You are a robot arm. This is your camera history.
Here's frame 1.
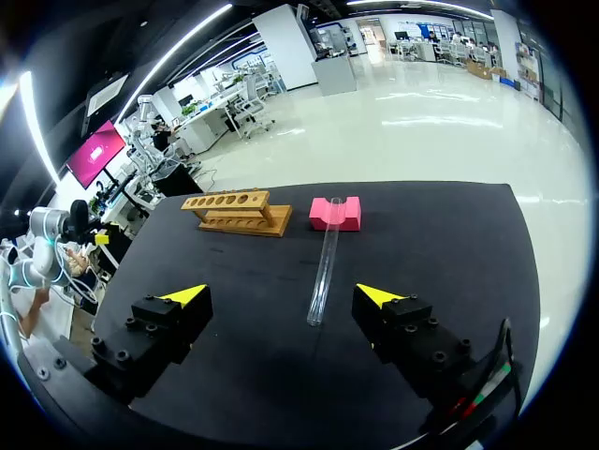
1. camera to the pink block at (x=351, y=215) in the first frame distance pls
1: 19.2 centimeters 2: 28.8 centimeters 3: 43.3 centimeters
2
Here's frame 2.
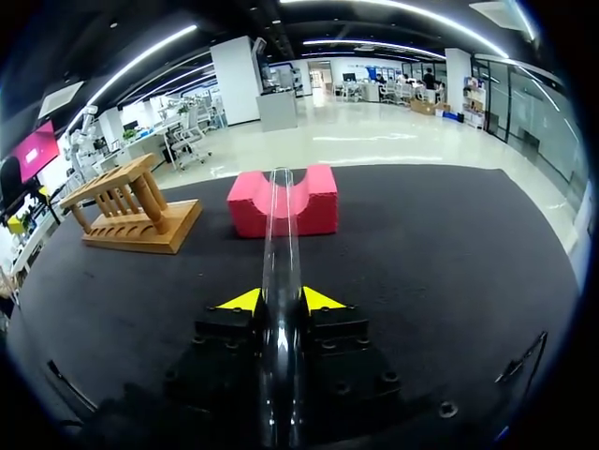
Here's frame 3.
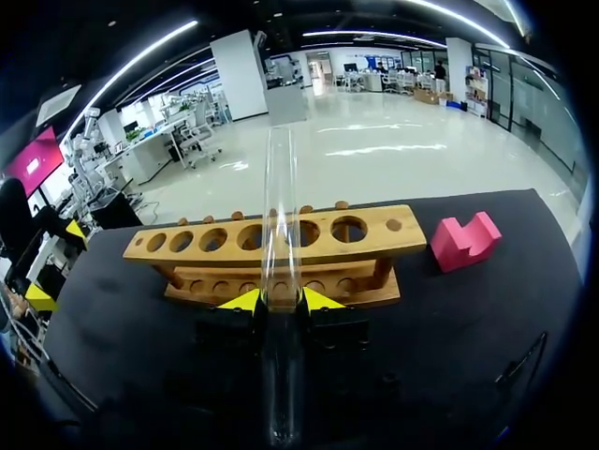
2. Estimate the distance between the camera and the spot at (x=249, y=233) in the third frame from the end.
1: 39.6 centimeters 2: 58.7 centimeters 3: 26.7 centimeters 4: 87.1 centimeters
1
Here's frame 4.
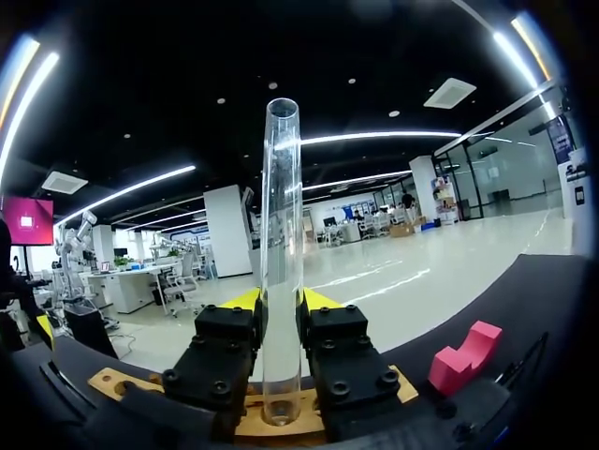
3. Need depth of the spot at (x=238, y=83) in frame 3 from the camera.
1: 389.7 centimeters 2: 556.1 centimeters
1
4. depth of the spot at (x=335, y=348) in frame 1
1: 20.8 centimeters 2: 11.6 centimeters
1
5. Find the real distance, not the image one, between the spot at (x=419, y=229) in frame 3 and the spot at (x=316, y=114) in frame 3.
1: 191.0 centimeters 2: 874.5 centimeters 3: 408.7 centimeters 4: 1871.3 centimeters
3
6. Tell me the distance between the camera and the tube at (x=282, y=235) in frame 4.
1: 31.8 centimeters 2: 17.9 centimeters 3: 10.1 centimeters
3
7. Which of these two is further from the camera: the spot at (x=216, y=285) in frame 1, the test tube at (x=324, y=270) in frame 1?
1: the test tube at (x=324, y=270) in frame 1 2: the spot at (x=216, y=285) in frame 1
2
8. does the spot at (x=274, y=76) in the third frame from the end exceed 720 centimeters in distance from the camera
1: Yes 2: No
2
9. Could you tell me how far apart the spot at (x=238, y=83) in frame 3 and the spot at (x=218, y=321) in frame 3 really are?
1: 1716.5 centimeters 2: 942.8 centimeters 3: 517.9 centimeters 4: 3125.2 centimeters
3
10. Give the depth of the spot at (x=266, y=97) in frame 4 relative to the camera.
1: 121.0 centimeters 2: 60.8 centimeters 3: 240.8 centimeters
3
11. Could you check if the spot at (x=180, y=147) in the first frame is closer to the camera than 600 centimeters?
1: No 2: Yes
2
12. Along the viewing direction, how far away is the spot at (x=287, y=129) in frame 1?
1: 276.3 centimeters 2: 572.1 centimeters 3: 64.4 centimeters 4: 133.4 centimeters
1
